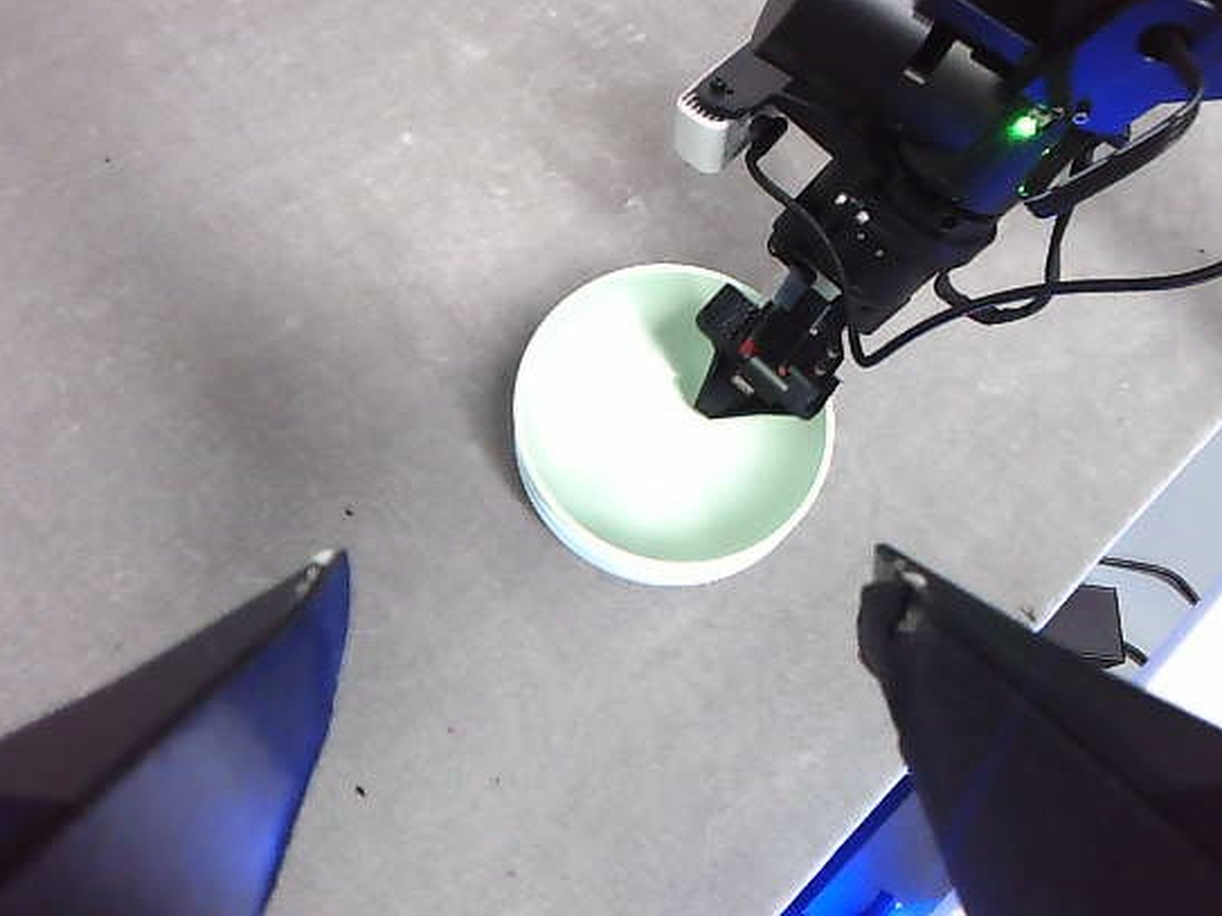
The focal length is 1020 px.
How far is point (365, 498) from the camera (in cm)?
48.6
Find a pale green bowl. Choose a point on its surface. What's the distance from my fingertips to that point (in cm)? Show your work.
Where the fingertips would meet: at (608, 584), depth ≈ 13.3 cm
Pale green bowl: at (669, 498), depth ≈ 48.3 cm
Forward = object depth - fingertip depth = 48.3 - 13.3 = 35.0 cm
Right of the fingertips ≈ 2.9 cm
Down from the fingertips ≈ 3.0 cm
Total distance = sqrt(forward^2 + right^2 + down^2) = sqrt(35.0^2 + 2.9^2 + 3.0^2) = 35.2 cm
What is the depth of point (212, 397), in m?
0.500
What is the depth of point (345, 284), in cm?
53.5
